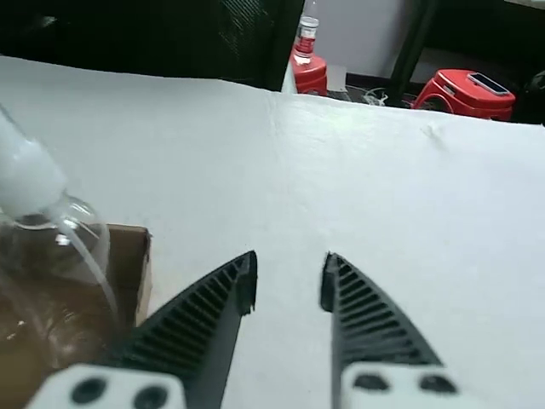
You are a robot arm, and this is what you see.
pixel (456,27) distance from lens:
1.707 m
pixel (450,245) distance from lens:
0.319 m
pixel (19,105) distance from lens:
0.357 m
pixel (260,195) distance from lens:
0.324 m
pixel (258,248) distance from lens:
0.280 m
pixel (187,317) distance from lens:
0.096 m
